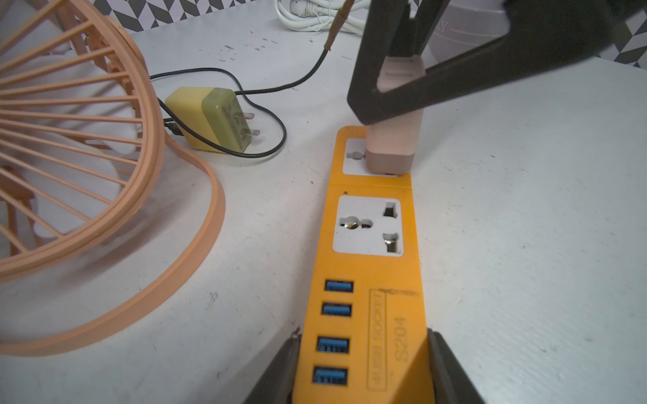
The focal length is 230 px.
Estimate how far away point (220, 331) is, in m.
0.121
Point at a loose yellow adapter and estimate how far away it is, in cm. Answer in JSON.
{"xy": [206, 120], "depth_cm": 18.0}
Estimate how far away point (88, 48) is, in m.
0.121
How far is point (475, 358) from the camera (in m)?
0.111
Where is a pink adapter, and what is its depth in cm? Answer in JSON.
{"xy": [388, 154], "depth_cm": 12.2}
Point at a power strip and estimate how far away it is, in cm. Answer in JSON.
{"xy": [367, 266], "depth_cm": 10.6}
